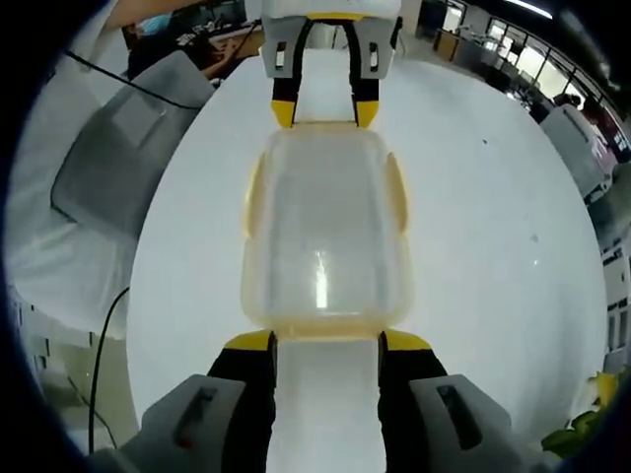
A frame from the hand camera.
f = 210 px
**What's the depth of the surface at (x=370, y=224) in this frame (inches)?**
Roughly 7.6 inches

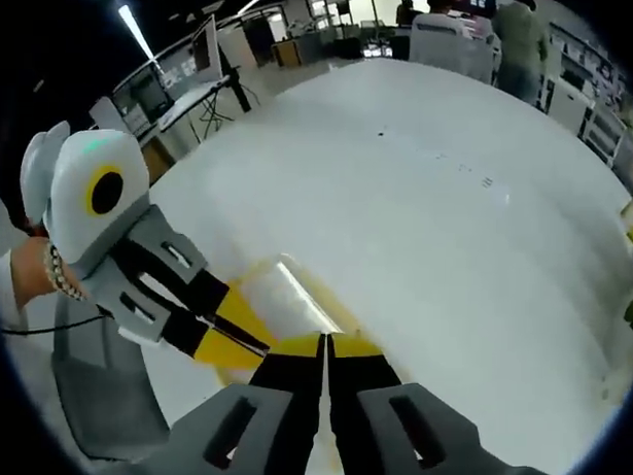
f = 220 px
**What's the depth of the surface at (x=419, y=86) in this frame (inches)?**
Roughly 18.9 inches

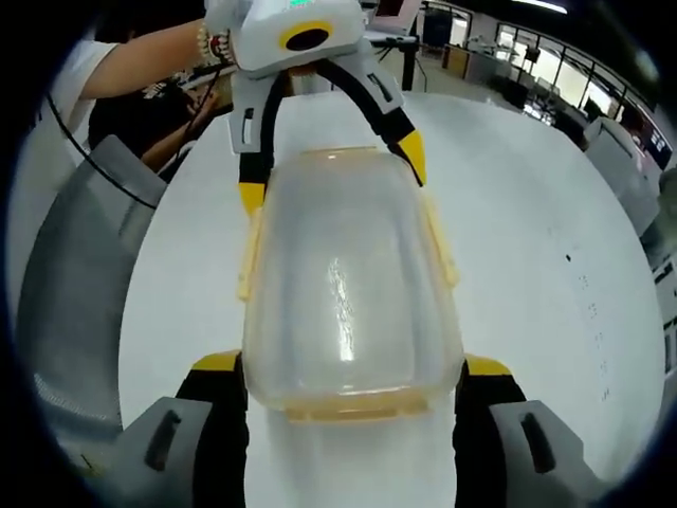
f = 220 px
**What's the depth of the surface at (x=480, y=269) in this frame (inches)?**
Roughly 7.5 inches

